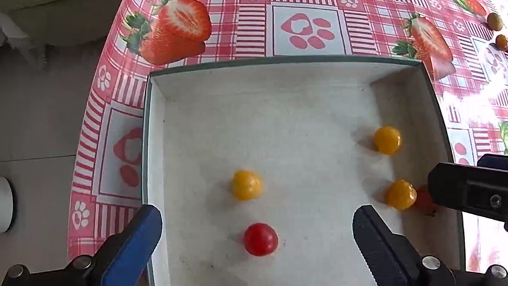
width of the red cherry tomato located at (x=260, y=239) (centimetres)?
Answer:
2.1 cm
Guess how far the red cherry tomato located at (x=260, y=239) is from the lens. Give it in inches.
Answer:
6.0 in
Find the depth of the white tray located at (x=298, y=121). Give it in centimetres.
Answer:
19.4 cm
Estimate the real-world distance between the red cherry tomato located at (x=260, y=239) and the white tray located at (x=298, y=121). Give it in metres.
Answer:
0.089 m
